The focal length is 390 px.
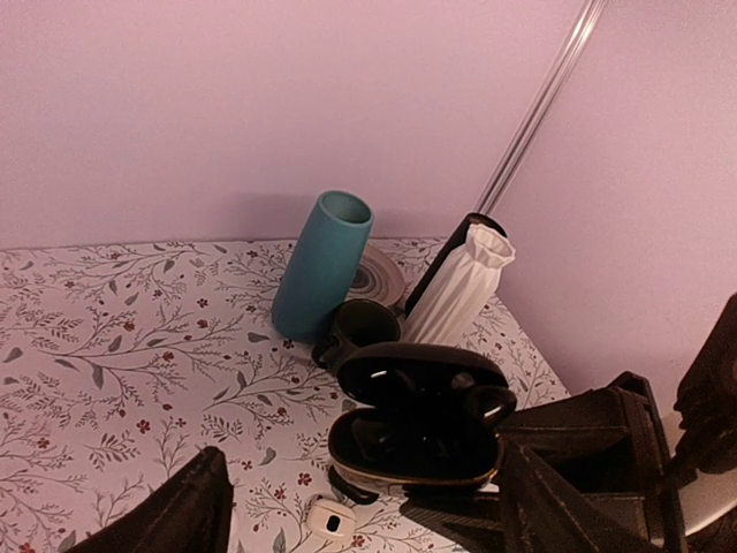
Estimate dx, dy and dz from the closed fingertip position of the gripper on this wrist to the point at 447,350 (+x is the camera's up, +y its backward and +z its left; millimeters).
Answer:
(27, -27, -26)

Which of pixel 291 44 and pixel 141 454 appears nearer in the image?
pixel 141 454

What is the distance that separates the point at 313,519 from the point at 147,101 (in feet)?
1.810

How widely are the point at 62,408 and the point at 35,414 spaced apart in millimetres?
38

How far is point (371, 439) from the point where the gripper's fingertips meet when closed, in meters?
0.014

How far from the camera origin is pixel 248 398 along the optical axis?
0.465m

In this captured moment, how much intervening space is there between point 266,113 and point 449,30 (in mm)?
327

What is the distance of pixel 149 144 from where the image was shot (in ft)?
1.587

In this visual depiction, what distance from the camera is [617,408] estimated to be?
0.408 ft

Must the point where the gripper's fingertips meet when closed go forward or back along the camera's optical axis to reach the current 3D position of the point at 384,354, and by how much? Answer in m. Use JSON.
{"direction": "forward", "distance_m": 0.023}

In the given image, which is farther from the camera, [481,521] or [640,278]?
[640,278]

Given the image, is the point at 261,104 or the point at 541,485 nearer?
the point at 541,485

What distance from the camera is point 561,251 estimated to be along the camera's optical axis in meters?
0.745

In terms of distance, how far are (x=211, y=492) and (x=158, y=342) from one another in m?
0.459

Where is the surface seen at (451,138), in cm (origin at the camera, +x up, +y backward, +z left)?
(25.8, -72.6, -17.0)

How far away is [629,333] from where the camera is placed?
24.22 inches

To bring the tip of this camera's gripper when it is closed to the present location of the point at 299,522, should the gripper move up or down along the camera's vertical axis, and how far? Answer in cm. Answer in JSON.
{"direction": "down", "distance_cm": 22.4}

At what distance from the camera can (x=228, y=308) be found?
22.03 inches

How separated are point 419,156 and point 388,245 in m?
0.204

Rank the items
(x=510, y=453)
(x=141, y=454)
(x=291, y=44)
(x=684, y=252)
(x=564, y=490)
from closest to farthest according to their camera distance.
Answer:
(x=564, y=490) < (x=510, y=453) < (x=141, y=454) < (x=291, y=44) < (x=684, y=252)

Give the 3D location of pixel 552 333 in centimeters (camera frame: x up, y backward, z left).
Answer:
(-13.2, -76.7, -39.8)

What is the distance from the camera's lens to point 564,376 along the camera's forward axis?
73.6cm

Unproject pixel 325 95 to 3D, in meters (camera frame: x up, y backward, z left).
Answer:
(0.268, -0.556, 0.060)

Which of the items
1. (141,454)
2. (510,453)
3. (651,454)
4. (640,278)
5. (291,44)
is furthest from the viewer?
(640,278)

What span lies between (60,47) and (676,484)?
652 mm

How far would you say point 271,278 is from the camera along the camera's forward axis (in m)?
0.635

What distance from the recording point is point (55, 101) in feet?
1.215
